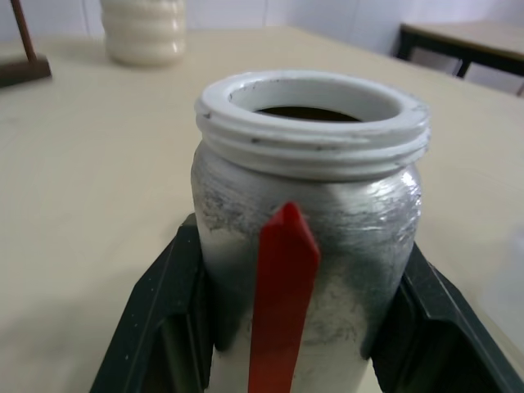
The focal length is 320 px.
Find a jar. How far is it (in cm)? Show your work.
Pixel: (144, 29)
Opposite edges: (106, 33), (184, 33)
Apparent size = 184 − 106 = 78 px
Physical size ≈ 9.8 cm
Distance = focal length × physical size / apparent size = 320 × 9.8 / 78 = 40.2 cm
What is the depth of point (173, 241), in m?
0.07
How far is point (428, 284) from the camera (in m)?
0.06
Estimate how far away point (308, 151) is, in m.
0.05
